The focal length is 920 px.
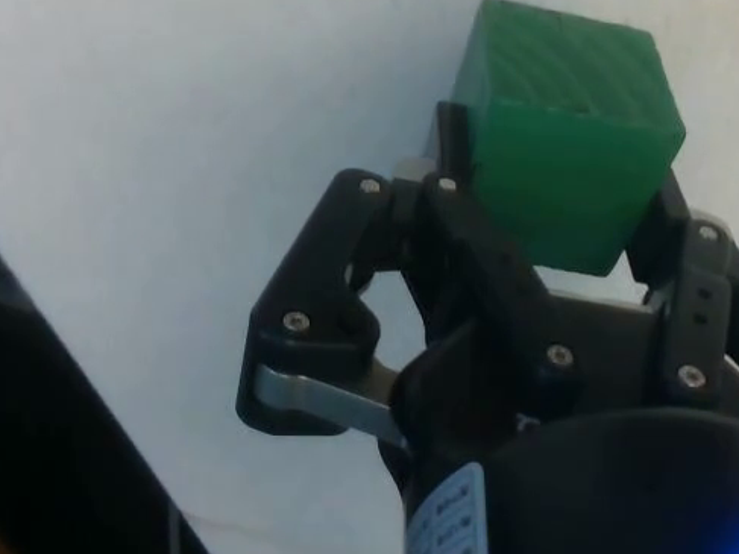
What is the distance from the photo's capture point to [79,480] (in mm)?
664

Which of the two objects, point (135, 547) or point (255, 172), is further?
point (135, 547)

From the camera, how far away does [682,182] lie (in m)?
0.38

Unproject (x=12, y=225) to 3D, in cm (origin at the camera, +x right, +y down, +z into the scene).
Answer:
(-16.8, -2.4, 44.5)

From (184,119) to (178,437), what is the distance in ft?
0.72

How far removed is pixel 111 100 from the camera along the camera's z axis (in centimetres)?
39.0

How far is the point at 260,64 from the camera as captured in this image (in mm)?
368

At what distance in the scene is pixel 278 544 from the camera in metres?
0.60

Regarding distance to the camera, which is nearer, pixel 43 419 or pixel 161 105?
pixel 161 105

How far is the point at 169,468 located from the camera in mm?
558

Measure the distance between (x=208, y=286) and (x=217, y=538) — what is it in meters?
0.22

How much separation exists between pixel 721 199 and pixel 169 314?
26.7cm

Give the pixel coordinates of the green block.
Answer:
[569, 131]

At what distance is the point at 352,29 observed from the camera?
35.2cm

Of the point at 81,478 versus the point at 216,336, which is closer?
the point at 216,336

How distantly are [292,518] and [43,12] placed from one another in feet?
1.11

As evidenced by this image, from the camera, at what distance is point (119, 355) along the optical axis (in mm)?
496

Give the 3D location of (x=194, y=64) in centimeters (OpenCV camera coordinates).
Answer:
(-6.9, -8.4, 37.2)
